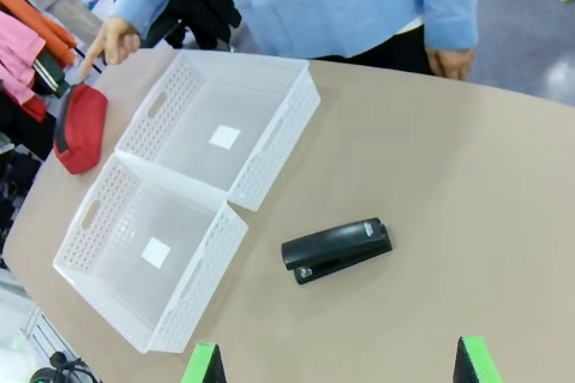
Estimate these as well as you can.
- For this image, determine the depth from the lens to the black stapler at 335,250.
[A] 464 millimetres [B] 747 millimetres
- [A] 464 millimetres
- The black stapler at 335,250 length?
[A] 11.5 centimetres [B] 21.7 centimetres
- [A] 11.5 centimetres
